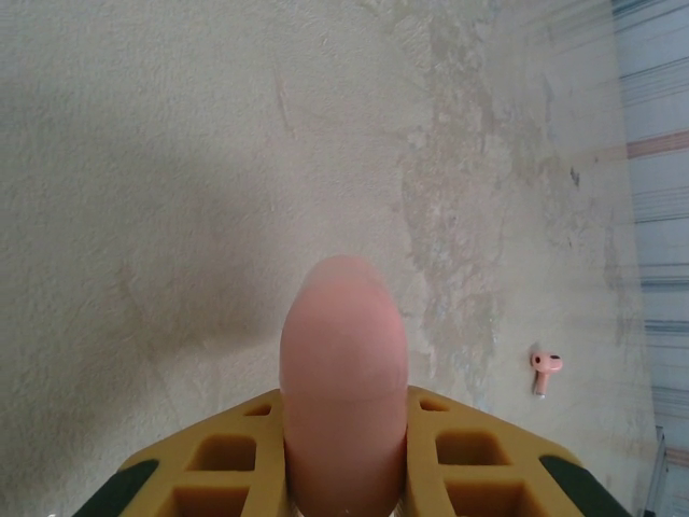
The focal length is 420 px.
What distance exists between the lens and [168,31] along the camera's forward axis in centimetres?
11.2

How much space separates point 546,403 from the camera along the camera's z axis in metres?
0.31

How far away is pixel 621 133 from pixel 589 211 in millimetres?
269

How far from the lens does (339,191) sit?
0.518 feet

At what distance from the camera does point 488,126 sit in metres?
0.26

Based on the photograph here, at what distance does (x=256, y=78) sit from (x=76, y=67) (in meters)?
0.05

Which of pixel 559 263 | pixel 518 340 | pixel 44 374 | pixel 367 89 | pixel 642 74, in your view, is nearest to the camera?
pixel 44 374

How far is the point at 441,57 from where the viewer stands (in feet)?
0.73

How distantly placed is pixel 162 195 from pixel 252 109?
0.04m

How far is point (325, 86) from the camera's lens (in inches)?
6.14

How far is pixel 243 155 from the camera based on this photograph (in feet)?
0.42

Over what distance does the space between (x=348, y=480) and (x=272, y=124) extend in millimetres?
109

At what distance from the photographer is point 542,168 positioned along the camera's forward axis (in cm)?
33.4

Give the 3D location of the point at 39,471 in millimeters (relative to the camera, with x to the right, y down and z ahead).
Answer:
(-62, 44, 86)

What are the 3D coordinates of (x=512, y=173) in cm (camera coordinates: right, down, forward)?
(11.8, -5.6, 28.6)

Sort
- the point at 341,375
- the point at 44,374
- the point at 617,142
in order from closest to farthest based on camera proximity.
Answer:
the point at 341,375 < the point at 44,374 < the point at 617,142

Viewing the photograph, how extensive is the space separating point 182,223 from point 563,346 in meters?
0.34

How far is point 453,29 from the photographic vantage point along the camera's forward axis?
236mm

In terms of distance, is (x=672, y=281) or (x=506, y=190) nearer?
(x=506, y=190)

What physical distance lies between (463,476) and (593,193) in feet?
1.61

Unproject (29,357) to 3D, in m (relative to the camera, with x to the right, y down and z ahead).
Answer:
(-0.064, 0.021, 0.086)

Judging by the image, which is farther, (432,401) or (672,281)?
(672,281)

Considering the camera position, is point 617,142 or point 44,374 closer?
point 44,374
